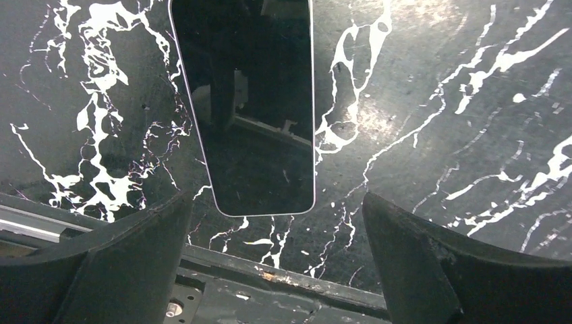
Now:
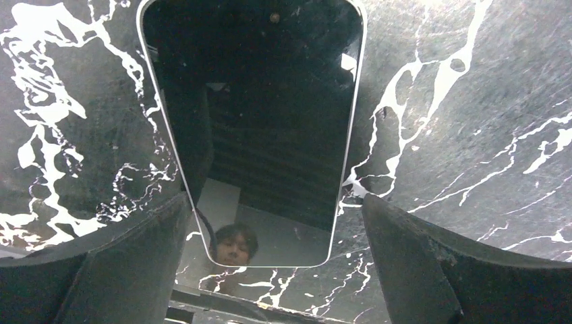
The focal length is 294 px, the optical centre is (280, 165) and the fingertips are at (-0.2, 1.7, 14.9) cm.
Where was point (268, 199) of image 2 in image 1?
[259, 141]
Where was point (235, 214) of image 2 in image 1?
[235, 158]
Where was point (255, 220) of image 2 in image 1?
[251, 164]
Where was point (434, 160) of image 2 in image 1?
[384, 106]
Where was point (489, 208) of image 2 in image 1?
[438, 148]
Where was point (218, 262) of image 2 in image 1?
[225, 212]
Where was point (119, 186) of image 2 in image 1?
[147, 143]
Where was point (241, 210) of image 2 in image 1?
[240, 153]
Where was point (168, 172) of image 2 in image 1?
[185, 128]
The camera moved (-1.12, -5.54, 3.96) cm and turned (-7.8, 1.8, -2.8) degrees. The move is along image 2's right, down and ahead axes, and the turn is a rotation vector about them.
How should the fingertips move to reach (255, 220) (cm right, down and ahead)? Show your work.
Match in image 1: (251, 164)
Lens distortion: small
With the camera's turn undone = (251, 164) rotated by (7.8, -1.8, 2.8) degrees = (242, 122)
Parallax in y = 122 - 220 = -98 px
Pixels from centre = 122 - 165 = -43 px
Depth = (focal length · move down - pixels from centre · move ahead) / parallax = (294 · (-5.54) - (-43) · 3.96) / (-98) = (-1628.76 - (-170.28)) / (-98) = -1458.48 / (-98) = 14.9 cm
Right of the camera = (x - centre x) · depth / focal length = (255 - 280) · 14.9 / 294 = -1.3 cm
Down from the camera = (y - centre y) · depth / focal length = (220 - 165) · 14.9 / 294 = 2.8 cm
From the fingertips = (right, down, depth) - fingertips = (-1.3, 2.8, 14.9) - (-0.2, 1.7, 14.9) = (-1.1, 1.1, 0.0) cm
Is that point where the fingertips would close? yes
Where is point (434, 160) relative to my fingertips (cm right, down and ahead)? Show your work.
Match in image 1: (384, 106)
Lens distortion: small
With the camera's turn undone = (384, 106) rotated by (7.8, -1.8, 2.8) degrees = (381, 69)
Parallax in y = 69 - 160 = -91 px
Pixels from centre = 69 - 165 = -96 px
Depth = (focal length · move down - pixels from centre · move ahead) / parallax = (294 · (-5.54) - (-96) · 3.96) / (-91) = (-1628.76 - (-380.16)) / (-91) = -1248.6 / (-91) = 13.7 cm
Right of the camera = (x - centre x) · depth / focal length = (434 - 280) · 13.7 / 294 = 7.2 cm
Down from the camera = (y - centre y) · depth / focal length = (160 - 165) · 13.7 / 294 = -0.2 cm
From the fingertips = (right, down, depth) - fingertips = (7.2, -0.2, 13.7) - (-0.2, 1.7, 14.9) = (7.4, -1.9, -1.2) cm
Is that point where the fingertips would close? no
